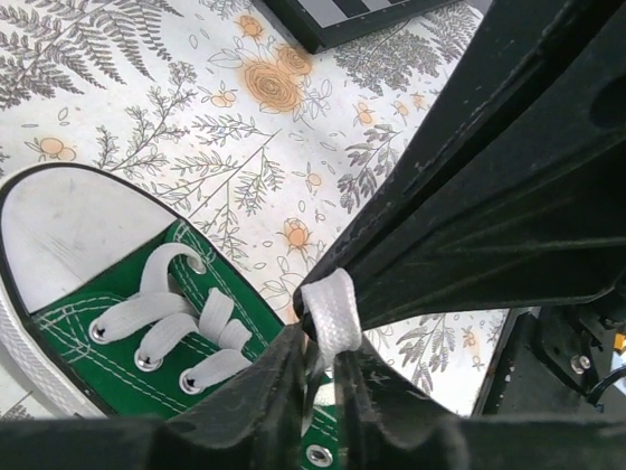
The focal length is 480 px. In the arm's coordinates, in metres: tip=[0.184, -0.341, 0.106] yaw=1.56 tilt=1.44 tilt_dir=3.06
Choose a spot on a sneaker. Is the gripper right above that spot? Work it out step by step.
Sneaker: at (132, 321)
Where the gripper would land: (320, 334)
Offset right in the picture ≈ -0.050 m
Offset up in the picture ≈ 0.011 m
Picture right, in the arm's axes = (cos(yaw), sin(yaw)) = (cos(1.56), sin(1.56)) = (0.011, 1.000)
Picture up, in the arm's axes = (-sin(yaw), cos(yaw)) = (-1.000, 0.011)
Move = offset right × picture right + offset up × picture up = -0.050 × (0.011, 1.000) + 0.011 × (-1.000, 0.011) = (-0.012, -0.050) m
Target = tip + move = (0.184, -0.341) + (-0.012, -0.050) = (0.172, -0.391) m
Distance to move = √((-0.012)² + (-0.050)²) = 0.051 m
Lined up (within 0.02 m)? 0.051 ≥ 0.02, so no
